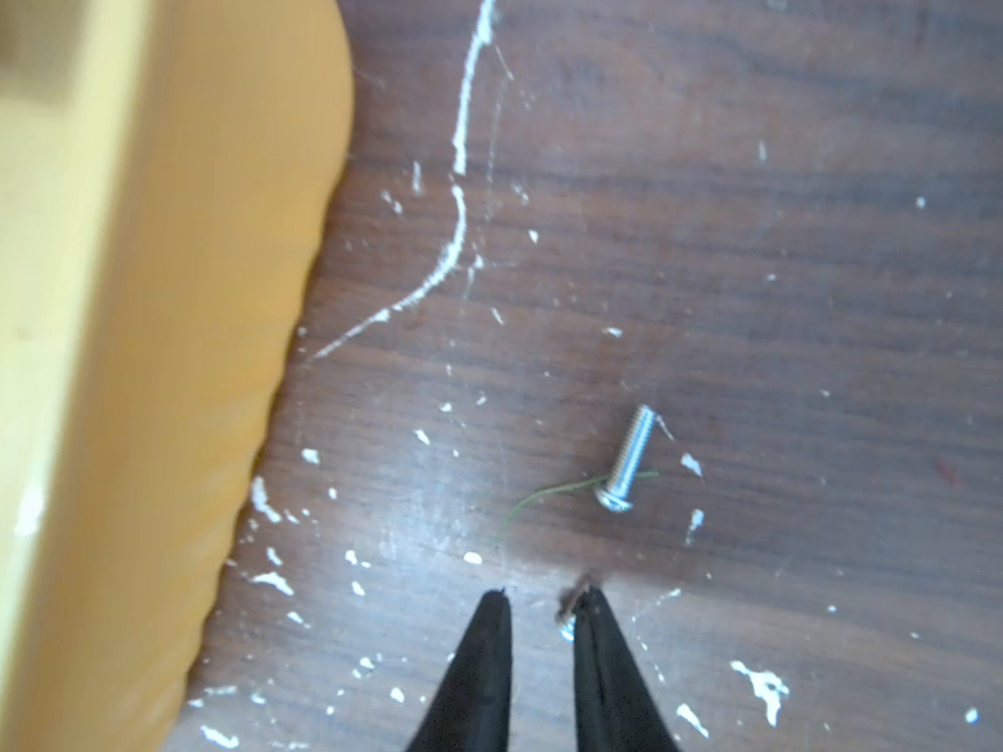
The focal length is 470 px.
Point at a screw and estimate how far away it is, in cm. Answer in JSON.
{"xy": [611, 495], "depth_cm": 11.2}
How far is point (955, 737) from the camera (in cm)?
11.5
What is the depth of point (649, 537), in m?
0.117
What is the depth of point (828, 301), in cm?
10.5
